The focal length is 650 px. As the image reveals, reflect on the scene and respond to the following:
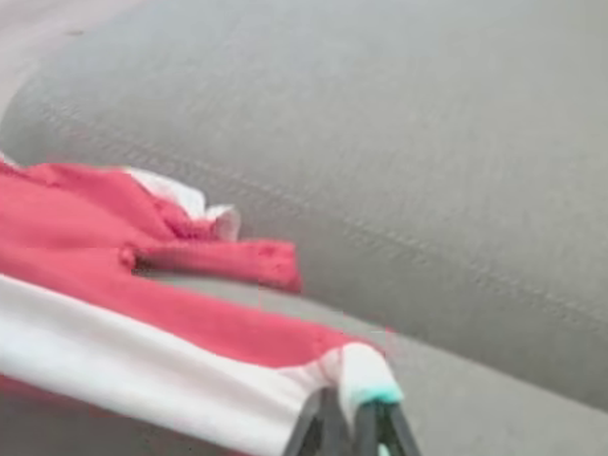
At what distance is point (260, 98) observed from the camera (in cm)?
44.8

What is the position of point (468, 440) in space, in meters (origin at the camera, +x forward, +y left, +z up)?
(0.228, -0.060, -0.077)

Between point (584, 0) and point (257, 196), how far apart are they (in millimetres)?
581

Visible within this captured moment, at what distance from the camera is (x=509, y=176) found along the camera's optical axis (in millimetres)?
429

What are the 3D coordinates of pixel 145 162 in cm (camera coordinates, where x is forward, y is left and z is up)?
(42.1, 9.7, 3.8)

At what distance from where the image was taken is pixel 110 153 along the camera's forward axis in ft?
1.399

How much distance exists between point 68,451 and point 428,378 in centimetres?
14.2

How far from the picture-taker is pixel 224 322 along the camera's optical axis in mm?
177

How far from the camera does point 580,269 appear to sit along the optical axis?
38.8cm

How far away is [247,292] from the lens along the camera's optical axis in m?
0.289

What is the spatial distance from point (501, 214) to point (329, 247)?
108mm

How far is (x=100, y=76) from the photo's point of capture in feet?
1.494

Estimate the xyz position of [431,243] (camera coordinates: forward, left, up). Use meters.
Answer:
(0.394, -0.076, -0.009)

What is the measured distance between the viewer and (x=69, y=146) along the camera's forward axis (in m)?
0.432

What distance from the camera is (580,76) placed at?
584mm
